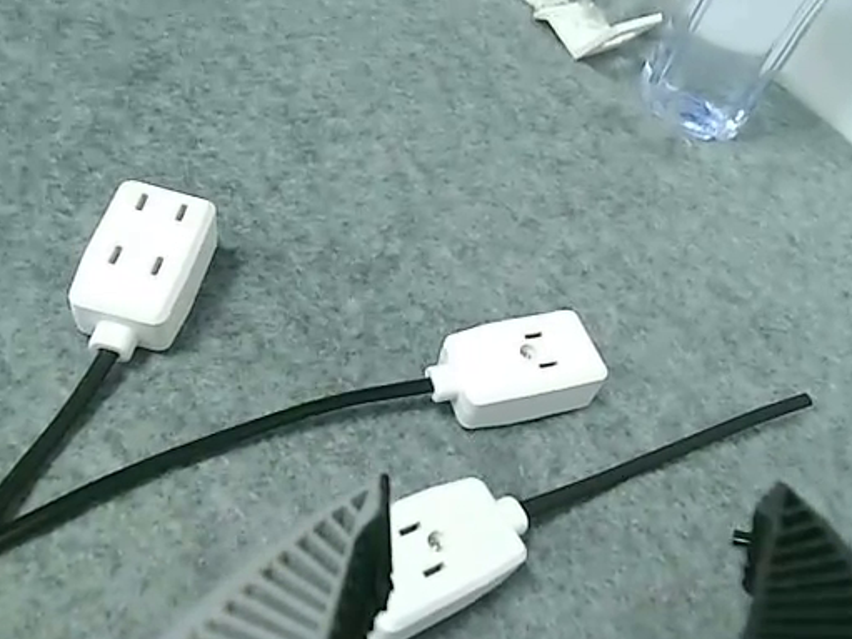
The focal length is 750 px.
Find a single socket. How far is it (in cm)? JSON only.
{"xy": [442, 548], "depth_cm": 18.9}
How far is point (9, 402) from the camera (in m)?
0.201
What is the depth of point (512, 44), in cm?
39.1
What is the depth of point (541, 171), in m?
0.333
